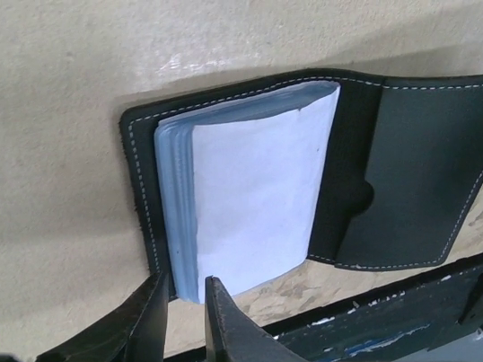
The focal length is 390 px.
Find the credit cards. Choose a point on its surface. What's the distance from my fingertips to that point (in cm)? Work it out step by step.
Where the fingertips would meet: at (185, 282), depth ≈ 14.8 cm
Credit cards: at (259, 193), depth ≈ 15.1 cm
Ahead = object depth - fingertip depth = 15.1 - 14.8 = 0.3 cm
Right of the fingertips ≈ 2.9 cm
Down from the fingertips ≈ -3.4 cm
Distance = √(ahead² + right² + down²) = √(0.3² + 2.9² + (-3.4)²) = 4.5 cm
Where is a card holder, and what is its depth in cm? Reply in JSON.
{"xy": [439, 171], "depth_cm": 16.5}
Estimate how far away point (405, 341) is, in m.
0.35
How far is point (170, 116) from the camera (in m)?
0.13
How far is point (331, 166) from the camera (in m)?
0.17
